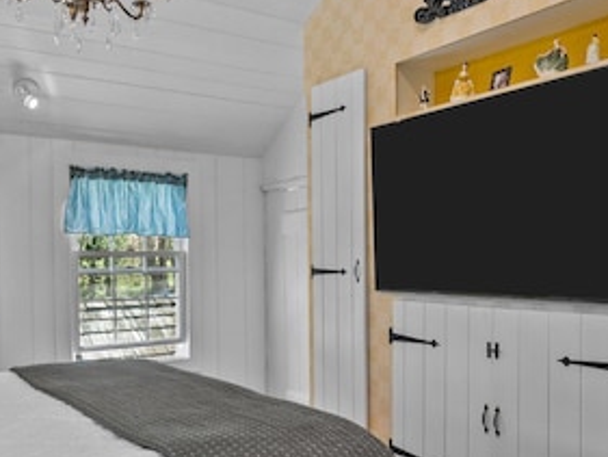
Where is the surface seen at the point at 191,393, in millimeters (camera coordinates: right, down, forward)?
(-385, 564, 2223)

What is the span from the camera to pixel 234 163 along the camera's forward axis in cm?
537

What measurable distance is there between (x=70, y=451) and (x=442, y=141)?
2161 mm

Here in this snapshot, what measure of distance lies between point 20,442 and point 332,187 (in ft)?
7.97

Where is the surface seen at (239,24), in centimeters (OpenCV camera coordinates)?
(-40, -121, 415)

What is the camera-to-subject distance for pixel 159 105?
457 cm

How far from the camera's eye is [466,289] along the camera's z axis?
2971mm

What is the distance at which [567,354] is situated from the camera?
255 cm

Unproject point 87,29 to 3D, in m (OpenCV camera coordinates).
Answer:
(-1.23, -1.11, 3.87)

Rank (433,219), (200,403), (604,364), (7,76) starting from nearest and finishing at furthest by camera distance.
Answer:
(200,403)
(604,364)
(433,219)
(7,76)

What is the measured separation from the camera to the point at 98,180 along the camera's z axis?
185 inches

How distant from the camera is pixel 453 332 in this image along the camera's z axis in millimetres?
3024

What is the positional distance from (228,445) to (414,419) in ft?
6.06

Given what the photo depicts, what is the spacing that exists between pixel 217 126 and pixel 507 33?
2.48m

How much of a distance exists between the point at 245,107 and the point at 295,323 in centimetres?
165

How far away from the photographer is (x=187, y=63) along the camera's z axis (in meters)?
4.29

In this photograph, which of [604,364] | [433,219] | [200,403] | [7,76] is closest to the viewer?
[200,403]

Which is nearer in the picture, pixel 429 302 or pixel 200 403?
pixel 200 403

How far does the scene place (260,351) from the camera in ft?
17.7

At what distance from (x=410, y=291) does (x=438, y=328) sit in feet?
0.84

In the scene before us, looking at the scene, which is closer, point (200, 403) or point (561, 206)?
point (200, 403)

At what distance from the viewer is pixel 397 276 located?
3.32 metres

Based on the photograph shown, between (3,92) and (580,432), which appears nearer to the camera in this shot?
(580,432)
